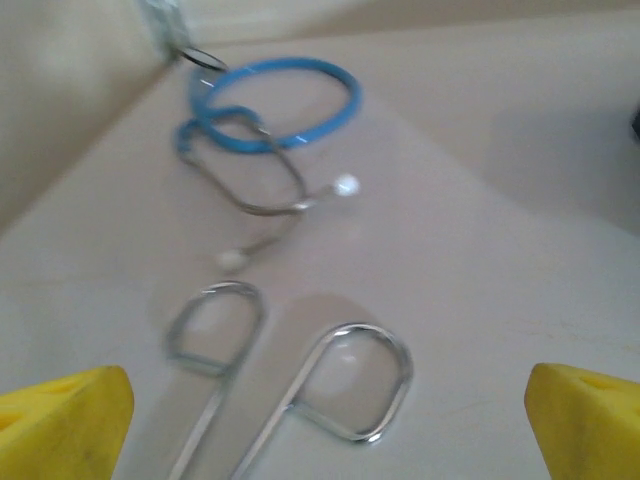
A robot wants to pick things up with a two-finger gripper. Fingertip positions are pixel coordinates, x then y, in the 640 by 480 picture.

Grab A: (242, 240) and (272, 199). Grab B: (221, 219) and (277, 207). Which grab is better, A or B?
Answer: A

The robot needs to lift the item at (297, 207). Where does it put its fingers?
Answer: [[231, 232], [265, 196]]

